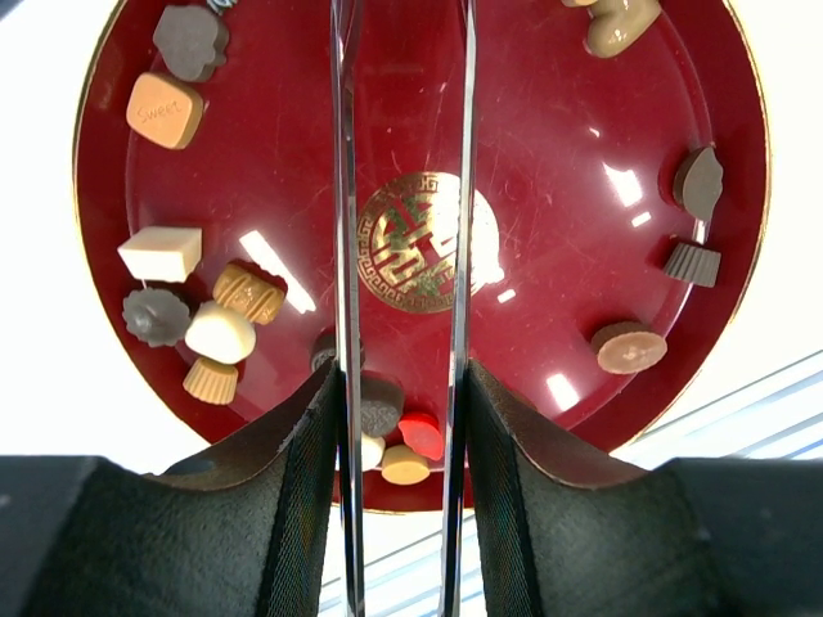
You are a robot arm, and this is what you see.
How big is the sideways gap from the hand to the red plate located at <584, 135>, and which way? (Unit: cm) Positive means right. 8.2
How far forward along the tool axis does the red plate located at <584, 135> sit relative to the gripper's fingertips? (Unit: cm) 12.3
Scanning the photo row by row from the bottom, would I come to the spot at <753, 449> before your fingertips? yes
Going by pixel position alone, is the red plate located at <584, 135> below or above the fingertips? above
